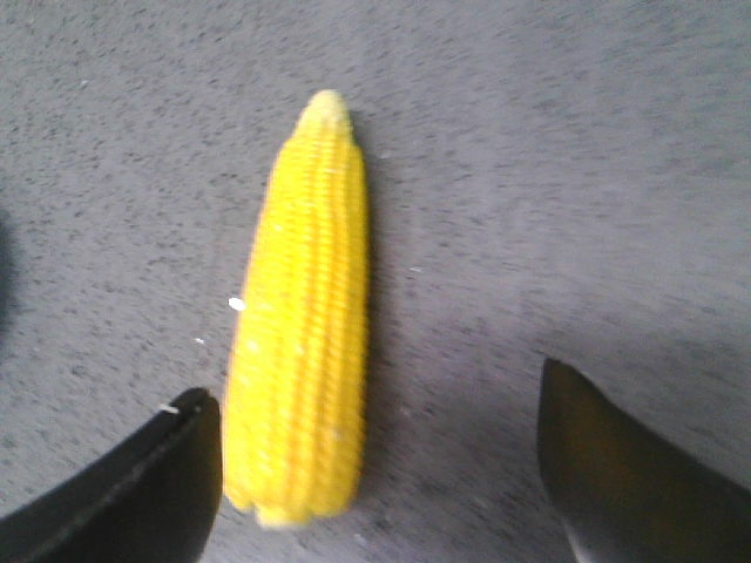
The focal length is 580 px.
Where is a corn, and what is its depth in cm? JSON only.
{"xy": [293, 431], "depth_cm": 19.9}
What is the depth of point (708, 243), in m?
0.258
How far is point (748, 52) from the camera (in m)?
0.298
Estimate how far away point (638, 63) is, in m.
0.302
